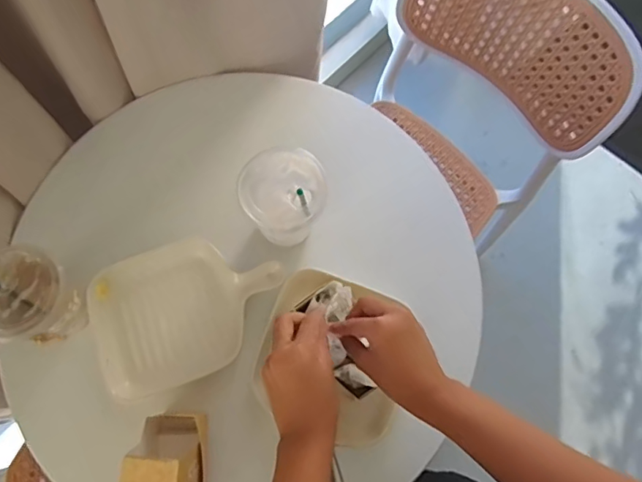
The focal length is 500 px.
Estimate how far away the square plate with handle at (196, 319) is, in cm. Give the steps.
Edges: (94, 342), (282, 279)
True size: about 23.7 cm
Size in pixels = sqrt((282 - 94)^2 + (342 - 279)^2) = 198 px
Depth = focal length * true size / size in pixels = 500 * 23.7 / 198 = 59.8 cm
